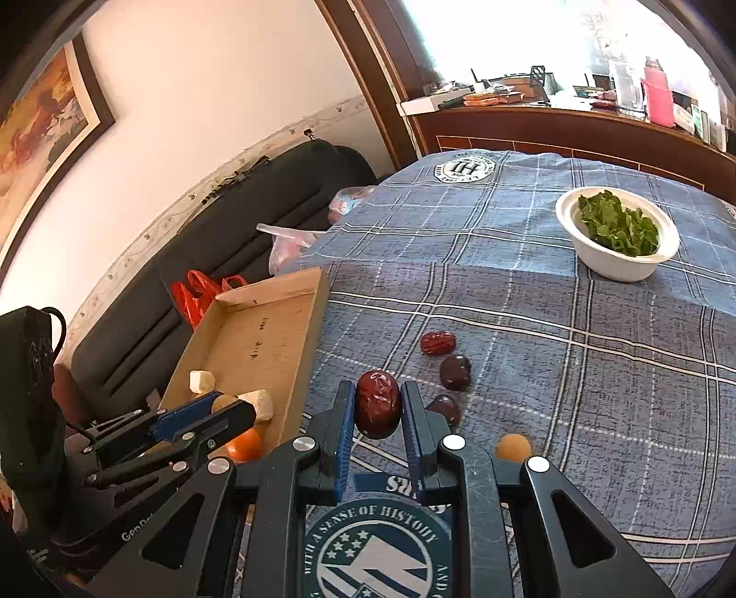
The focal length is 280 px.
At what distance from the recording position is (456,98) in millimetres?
735

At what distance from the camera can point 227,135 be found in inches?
40.05

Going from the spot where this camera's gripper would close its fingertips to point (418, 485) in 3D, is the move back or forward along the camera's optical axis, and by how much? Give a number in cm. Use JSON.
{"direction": "back", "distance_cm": 6.2}

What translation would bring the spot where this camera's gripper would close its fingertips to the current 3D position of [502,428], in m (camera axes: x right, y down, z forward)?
(0.091, 0.045, 0.051)

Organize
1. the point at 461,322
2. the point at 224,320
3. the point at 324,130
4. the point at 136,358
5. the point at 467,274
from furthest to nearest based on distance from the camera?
the point at 324,130 > the point at 136,358 > the point at 224,320 > the point at 467,274 > the point at 461,322

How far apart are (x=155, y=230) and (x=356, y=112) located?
121.7 cm

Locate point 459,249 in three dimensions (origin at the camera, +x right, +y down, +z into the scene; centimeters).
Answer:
(10.5, -8.4, 33.5)

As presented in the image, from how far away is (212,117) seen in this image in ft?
3.071

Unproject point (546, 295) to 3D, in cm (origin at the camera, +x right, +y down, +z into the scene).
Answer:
(16.6, -2.1, 23.9)

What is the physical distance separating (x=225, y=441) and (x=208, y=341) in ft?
0.989

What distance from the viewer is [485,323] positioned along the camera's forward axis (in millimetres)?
250

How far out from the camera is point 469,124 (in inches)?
29.36

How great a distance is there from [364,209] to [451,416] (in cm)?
42.6

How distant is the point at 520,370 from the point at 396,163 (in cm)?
139.5

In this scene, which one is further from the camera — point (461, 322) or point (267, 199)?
point (267, 199)

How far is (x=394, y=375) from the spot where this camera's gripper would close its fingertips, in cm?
12.3

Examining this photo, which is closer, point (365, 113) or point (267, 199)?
point (267, 199)

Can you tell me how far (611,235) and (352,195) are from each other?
0.900 m

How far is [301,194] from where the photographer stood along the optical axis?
1112 millimetres

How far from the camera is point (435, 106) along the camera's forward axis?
76.4 centimetres

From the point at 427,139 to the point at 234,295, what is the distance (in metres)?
1.041

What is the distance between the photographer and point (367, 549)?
15.1cm

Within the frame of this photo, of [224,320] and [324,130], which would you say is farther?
[324,130]

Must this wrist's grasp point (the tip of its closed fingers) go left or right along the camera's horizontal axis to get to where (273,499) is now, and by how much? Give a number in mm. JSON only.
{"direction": "left", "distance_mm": 25}

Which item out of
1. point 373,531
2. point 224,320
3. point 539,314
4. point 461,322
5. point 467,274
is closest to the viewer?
point 373,531

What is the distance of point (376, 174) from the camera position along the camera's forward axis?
1.405 metres

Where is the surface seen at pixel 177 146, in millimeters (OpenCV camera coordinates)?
(-933, -800, 908)
